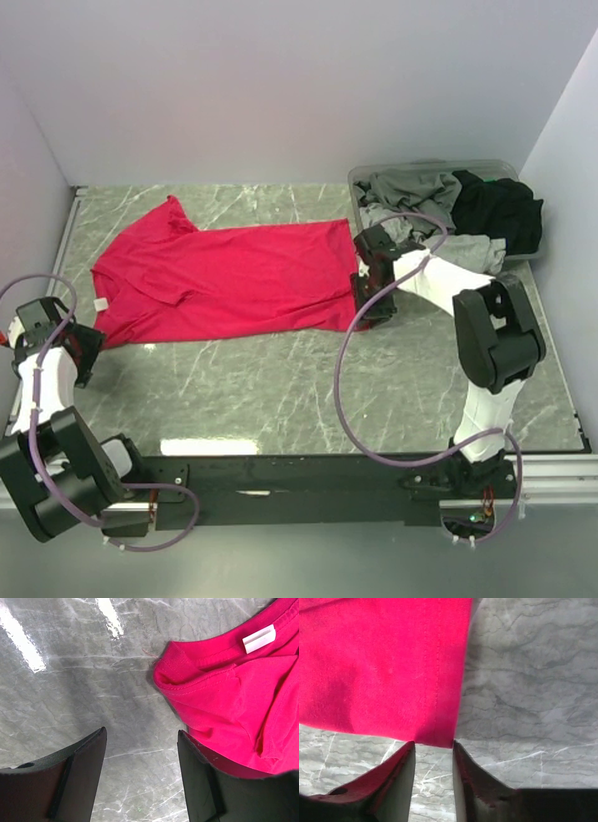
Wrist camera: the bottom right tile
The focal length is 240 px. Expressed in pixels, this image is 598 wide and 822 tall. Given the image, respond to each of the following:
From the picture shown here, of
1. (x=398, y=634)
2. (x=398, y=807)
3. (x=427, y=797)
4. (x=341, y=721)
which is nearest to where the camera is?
(x=398, y=807)

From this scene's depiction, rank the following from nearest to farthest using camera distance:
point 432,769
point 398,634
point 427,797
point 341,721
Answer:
point 398,634 → point 341,721 → point 432,769 → point 427,797

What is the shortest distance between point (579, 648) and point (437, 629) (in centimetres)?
6.8

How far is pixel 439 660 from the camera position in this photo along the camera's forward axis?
0.128 metres

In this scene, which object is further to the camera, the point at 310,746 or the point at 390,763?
the point at 310,746

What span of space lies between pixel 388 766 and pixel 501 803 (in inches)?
2.82

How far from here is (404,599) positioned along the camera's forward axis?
11.2 cm

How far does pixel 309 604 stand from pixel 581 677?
0.140m

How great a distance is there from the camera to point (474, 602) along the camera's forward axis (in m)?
0.112

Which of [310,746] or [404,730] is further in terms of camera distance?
[310,746]

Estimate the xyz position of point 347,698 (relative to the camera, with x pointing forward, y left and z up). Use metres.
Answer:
(0.144, 0.061, 0.007)

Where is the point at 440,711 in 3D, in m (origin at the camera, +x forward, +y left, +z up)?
(0.146, 0.005, -0.001)

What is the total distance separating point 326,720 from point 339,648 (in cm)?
5.0

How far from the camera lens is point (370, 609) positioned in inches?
4.53

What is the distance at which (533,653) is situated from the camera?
0.401 feet

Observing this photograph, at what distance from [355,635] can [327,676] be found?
32 millimetres

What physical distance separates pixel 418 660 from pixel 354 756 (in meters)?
0.099

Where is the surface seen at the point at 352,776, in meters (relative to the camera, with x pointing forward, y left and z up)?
(0.196, 0.079, -0.055)

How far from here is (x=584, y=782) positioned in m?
0.170

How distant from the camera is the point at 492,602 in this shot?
11.1 cm

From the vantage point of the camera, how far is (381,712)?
0.149 meters

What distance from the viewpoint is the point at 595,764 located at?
0.160 m

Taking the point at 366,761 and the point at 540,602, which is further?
the point at 366,761
